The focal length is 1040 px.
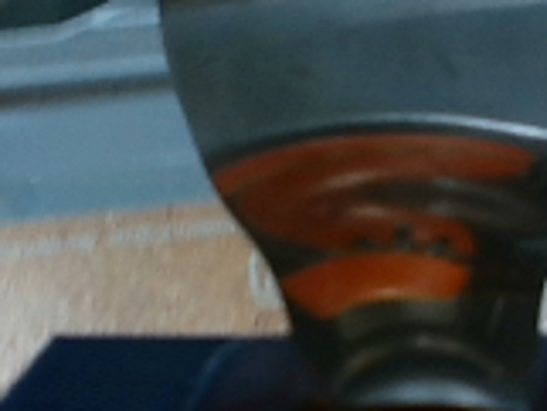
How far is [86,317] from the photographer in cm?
26.5

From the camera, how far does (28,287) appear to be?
266 millimetres

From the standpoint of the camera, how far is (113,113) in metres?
0.194

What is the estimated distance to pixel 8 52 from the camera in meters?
0.178

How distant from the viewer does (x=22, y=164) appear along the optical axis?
0.197 metres

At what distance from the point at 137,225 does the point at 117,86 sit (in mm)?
83

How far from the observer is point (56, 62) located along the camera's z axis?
0.179 metres

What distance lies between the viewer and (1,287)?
266 mm

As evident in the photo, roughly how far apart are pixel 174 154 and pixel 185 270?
0.241 ft

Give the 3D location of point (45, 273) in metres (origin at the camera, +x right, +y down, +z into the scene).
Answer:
(-0.058, 0.017, 0.266)

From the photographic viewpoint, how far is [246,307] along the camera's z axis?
26.4cm

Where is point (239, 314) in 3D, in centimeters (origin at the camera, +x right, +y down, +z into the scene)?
(-0.9, 2.8, 26.4)

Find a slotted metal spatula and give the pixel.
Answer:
(412, 32)
